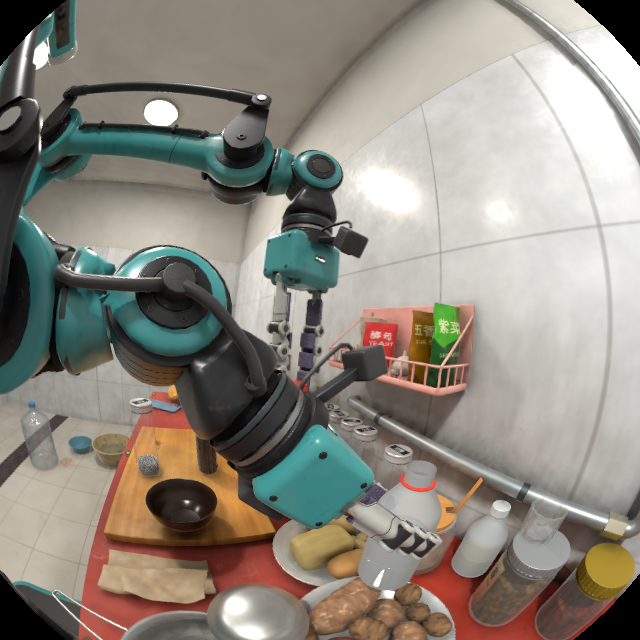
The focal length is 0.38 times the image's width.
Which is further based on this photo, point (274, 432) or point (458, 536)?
point (458, 536)

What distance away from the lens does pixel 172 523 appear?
21.3cm

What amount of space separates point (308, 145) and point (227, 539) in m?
1.590

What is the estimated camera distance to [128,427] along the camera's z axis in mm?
1801

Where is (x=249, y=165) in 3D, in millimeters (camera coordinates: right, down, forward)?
(-79, -173, 231)

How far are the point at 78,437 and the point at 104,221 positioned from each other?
6.804 ft

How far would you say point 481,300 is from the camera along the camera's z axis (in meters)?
0.340

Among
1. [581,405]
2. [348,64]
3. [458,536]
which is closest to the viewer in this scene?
[581,405]

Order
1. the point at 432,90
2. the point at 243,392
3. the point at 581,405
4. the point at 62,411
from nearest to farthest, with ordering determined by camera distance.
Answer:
the point at 243,392 → the point at 581,405 → the point at 432,90 → the point at 62,411

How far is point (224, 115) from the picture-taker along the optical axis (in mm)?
1166

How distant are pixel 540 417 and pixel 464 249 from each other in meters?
0.303

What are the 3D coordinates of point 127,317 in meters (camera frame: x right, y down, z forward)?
(-0.081, -0.001, 0.081)

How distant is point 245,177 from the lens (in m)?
0.233

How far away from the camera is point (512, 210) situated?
11.13 inches

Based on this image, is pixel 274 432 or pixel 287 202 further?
pixel 287 202

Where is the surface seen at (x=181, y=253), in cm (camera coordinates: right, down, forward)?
(-7.1, -3.4, 10.9)

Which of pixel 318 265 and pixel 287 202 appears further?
pixel 287 202

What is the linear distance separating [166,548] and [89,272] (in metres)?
0.418

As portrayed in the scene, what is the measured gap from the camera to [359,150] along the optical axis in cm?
68.4

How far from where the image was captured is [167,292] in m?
0.088

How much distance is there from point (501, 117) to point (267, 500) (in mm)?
622

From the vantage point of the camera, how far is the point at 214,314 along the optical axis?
97 millimetres

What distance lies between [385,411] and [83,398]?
9.322 feet
